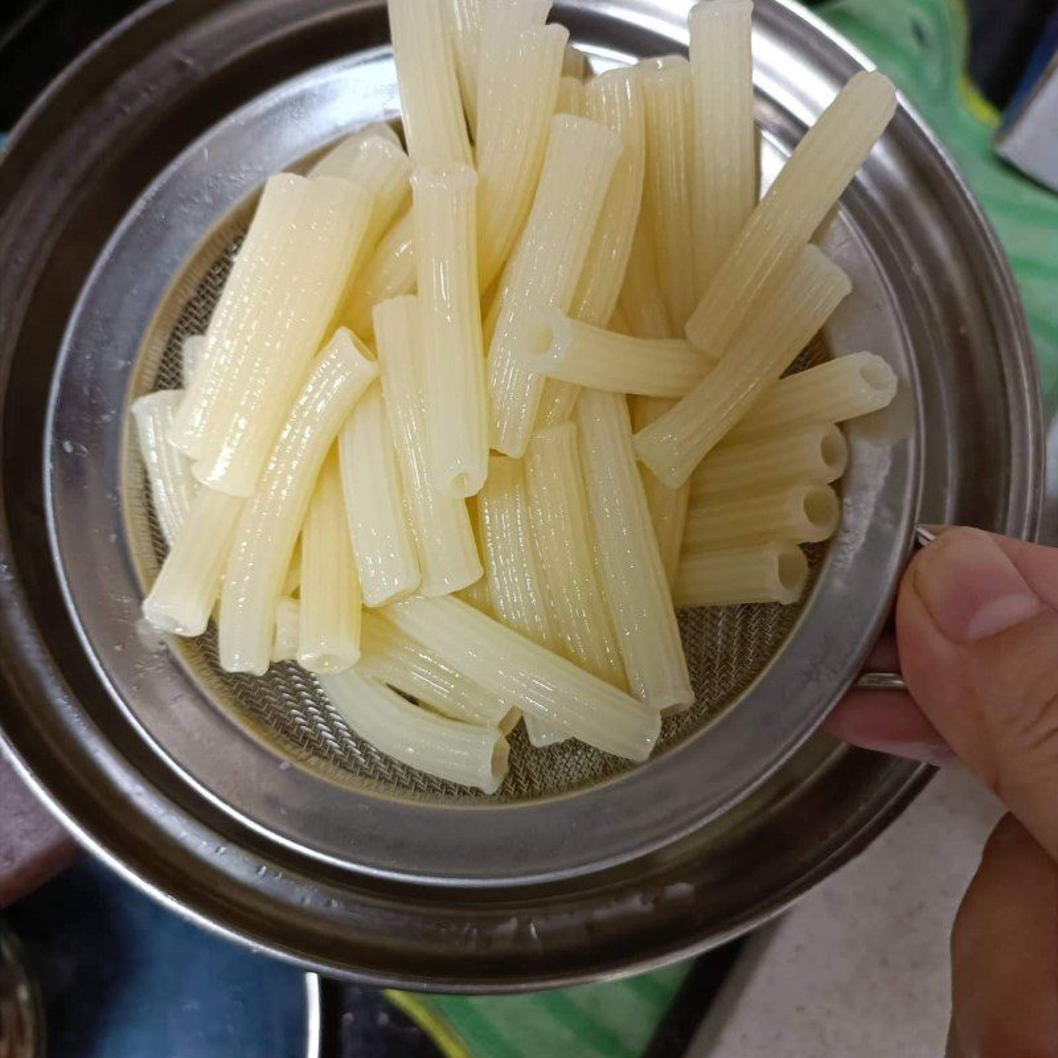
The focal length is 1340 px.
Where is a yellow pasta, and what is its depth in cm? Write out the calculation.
Location: (792, 209)
Endpoints: (700, 347), (885, 77)
Apparent span = sqrt((885 - 700)**2 + (347 - 77)**2) = 327 px
Physical span ~ 5.0 cm
Distance from the camera = focal length * physical span / apparent span = 1340 * 5.0 / 327 = 20.5 cm
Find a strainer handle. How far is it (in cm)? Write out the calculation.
Location: (894, 676)
Endpoints: (877, 689), (929, 525)
Apparent span = sqrt((929 - 877)**2 + (689 - 525)**2) = 172 px
Physical span ~ 2.6 cm
Distance from the camera = focal length * physical span / apparent span = 1340 * 2.6 / 172 = 20.3 cm
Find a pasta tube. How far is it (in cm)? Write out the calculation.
Location: (610, 225)
Endpoints: (568, 418), (634, 69)
Apparent span = sqrt((634 - 568)**2 + (418 - 69)**2) = 355 px
Physical span ~ 5.6 cm
Distance from the camera = focal length * physical span / apparent span = 1340 * 5.6 / 355 = 21.1 cm
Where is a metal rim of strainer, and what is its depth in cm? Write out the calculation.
Location: (390, 813)
Endpoints: (53, 404), (813, 728)
Apparent span = sqrt((813 - 53)**2 + (728 - 404)**2) = 826 px
Physical span ~ 12.8 cm
Distance from the camera = focal length * physical span / apparent span = 1340 * 12.8 / 826 = 20.8 cm
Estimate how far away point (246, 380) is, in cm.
20.4
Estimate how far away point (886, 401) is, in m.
0.204
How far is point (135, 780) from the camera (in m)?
0.204
